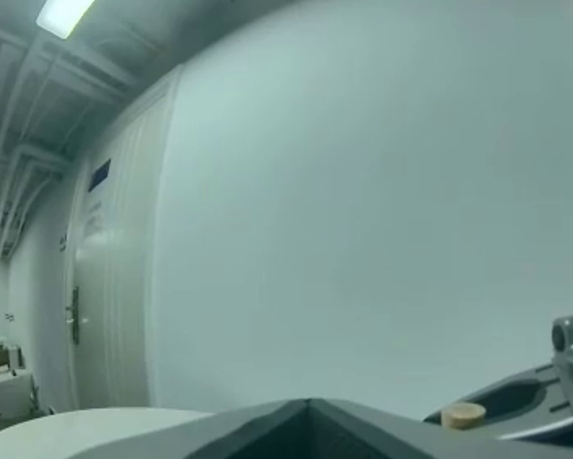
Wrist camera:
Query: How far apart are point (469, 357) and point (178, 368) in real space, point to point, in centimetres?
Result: 65.7
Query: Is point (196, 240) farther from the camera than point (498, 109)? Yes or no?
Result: Yes
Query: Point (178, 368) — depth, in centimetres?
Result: 55.0
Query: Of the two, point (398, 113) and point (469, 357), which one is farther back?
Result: point (398, 113)
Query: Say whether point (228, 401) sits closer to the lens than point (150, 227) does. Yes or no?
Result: Yes
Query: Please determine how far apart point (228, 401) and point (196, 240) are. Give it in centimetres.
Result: 39.5
